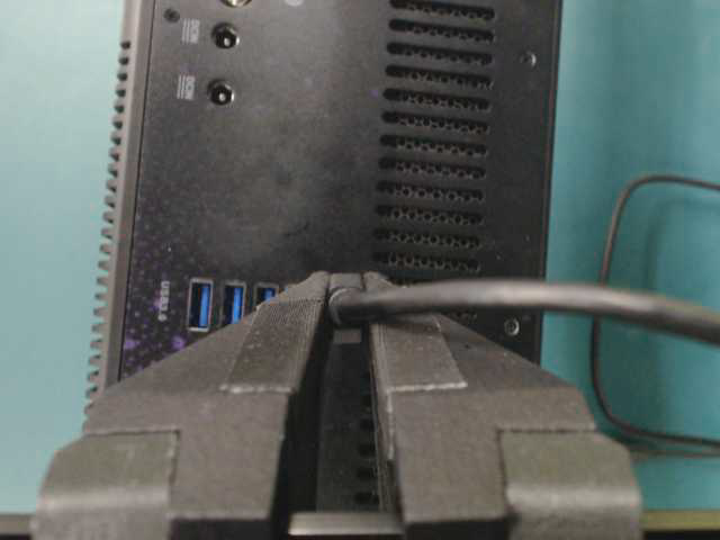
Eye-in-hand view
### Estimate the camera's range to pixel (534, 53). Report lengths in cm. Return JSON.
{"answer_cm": 19.8}

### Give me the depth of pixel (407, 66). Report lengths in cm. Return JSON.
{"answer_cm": 19.4}

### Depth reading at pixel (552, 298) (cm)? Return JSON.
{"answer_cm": 10.9}

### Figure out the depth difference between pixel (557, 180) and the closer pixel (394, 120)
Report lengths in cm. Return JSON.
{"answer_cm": 19.2}

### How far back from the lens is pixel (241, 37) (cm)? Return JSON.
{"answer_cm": 18.9}

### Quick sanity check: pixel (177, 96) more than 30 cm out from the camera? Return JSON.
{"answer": false}

